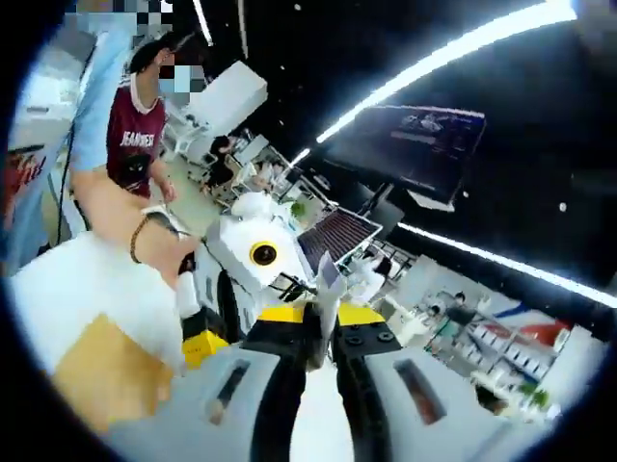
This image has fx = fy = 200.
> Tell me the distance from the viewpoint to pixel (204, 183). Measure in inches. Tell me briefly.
Depth: 148.0 inches.
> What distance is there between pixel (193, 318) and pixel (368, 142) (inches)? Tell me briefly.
Estimated: 30.3 inches.
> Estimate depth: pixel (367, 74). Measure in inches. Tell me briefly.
About 88.8 inches from the camera.
